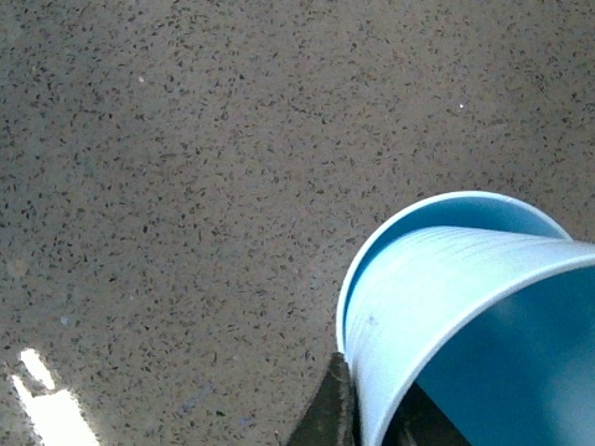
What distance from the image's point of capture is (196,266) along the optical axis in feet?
0.70

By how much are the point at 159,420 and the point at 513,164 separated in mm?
196

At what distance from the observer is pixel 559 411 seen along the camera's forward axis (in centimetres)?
13.2

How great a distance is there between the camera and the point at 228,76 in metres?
0.22

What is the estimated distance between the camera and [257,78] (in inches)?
8.80

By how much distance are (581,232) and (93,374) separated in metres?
0.23

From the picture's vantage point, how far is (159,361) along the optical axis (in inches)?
8.26

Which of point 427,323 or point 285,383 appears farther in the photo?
point 285,383

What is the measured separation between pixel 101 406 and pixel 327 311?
0.343 ft

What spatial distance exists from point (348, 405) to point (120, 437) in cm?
16.4

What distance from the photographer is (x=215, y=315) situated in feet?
0.70

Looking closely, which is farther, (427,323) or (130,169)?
(130,169)

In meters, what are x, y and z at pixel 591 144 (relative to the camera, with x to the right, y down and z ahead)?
(0.141, -0.038, 0.231)

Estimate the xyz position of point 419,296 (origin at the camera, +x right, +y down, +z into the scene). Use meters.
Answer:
(0.024, 0.014, 0.094)

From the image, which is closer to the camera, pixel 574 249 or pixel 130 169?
pixel 574 249

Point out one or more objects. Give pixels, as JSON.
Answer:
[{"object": "held cup", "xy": [503, 310]}]

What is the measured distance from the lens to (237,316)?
21.3cm

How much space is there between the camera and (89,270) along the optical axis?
212mm
